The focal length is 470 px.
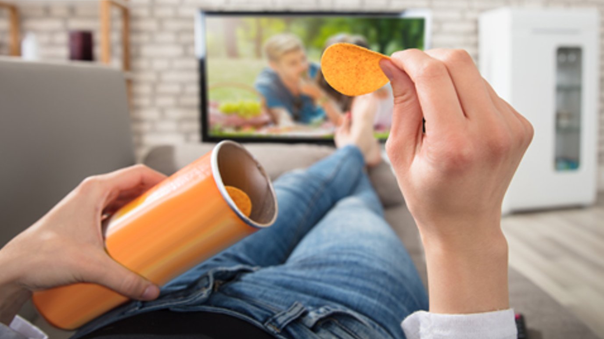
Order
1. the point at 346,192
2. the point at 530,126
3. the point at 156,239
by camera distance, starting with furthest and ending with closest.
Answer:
1. the point at 346,192
2. the point at 156,239
3. the point at 530,126

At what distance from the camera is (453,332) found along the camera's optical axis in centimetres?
39

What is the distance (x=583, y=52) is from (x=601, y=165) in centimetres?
95

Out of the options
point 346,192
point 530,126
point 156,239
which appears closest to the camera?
point 530,126

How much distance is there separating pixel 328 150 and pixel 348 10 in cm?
160

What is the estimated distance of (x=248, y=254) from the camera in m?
0.75

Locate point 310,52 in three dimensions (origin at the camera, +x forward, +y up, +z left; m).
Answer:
(2.86, 0.71, -0.05)

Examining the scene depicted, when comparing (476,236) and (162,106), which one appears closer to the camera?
(476,236)

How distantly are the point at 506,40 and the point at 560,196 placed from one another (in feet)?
3.32

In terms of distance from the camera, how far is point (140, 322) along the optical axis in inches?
20.1

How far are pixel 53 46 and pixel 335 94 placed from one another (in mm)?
1757

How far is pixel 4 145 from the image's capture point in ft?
2.08

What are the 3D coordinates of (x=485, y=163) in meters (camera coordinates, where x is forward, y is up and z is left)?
(0.36, 0.00, -0.14)

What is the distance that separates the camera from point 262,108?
290 centimetres

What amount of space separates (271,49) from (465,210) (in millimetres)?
2621

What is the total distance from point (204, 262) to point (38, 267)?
0.71 ft

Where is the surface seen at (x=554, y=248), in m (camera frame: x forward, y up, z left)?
(2.16, -0.36, -1.15)

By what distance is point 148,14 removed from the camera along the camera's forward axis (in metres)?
2.93

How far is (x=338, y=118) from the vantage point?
9.54 feet

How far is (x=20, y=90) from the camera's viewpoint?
0.69 metres

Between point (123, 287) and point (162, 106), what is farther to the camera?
point (162, 106)

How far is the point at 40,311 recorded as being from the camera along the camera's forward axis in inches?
21.4

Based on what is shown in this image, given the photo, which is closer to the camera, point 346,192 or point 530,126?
point 530,126
